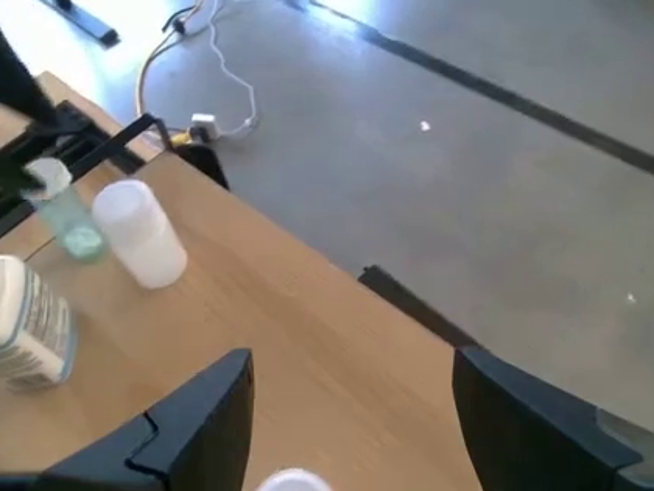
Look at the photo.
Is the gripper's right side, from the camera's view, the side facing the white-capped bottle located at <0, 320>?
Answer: no
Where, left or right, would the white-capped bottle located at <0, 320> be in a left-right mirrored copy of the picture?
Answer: right
